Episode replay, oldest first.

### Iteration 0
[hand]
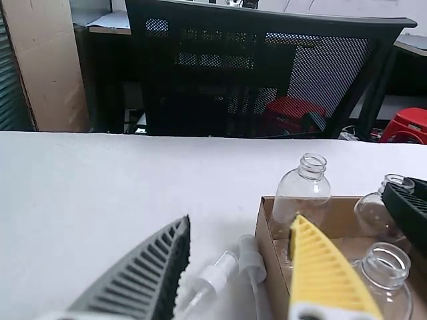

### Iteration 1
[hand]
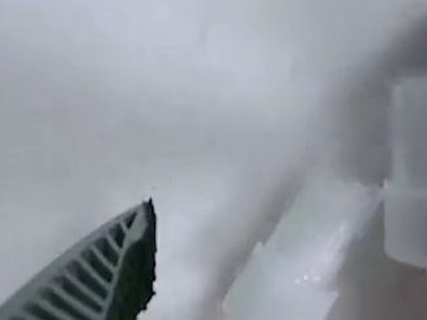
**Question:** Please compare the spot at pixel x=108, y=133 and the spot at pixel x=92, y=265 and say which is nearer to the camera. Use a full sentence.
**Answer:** Between the spot at pixel x=108, y=133 and the spot at pixel x=92, y=265, the one that comes first in depth is the spot at pixel x=92, y=265.

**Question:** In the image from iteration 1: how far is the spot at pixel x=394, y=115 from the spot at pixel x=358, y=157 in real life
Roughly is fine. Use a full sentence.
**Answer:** Measured point to point, the spot at pixel x=358, y=157 and the spot at pixel x=394, y=115 are 24 mm apart.

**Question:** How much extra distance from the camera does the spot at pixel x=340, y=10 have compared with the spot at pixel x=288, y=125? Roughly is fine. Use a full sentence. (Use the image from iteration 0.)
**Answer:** Along the optical axis, the spot at pixel x=340, y=10 lies beyond the spot at pixel x=288, y=125 by 1278 mm.

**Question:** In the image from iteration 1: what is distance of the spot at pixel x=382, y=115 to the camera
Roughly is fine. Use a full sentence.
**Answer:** The camera sees the spot at pixel x=382, y=115 at a depth of 142 mm.

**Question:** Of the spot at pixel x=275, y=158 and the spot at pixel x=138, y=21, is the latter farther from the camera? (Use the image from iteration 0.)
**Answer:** Yes

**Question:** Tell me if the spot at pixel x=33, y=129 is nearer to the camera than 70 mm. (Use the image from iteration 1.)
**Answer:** No

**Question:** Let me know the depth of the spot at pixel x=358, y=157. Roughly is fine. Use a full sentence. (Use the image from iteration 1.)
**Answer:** Along the camera's viewing axis, the spot at pixel x=358, y=157 is 144 mm out.

